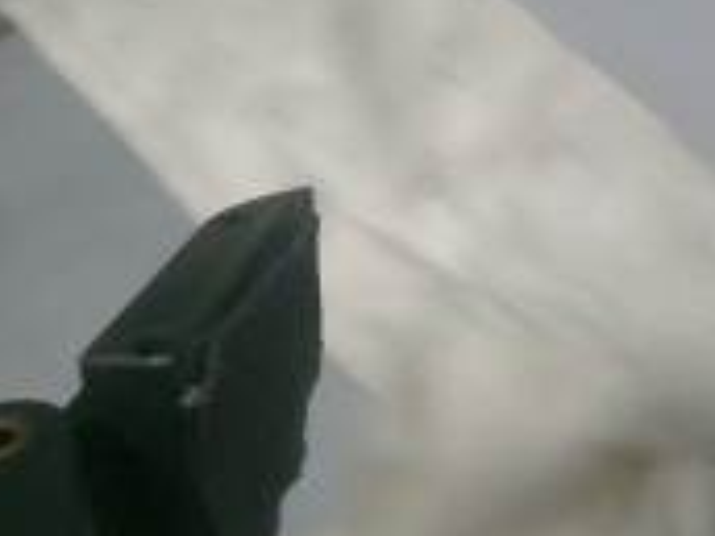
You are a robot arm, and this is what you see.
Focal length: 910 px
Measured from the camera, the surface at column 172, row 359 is 69 mm away.
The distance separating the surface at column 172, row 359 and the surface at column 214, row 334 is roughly 5 mm.
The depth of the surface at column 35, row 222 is 339 mm.
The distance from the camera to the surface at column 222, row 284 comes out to 80 mm.
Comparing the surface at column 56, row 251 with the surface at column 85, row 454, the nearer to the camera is the surface at column 85, row 454.
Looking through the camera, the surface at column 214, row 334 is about 73 mm away.
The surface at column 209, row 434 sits 72 mm from the camera.
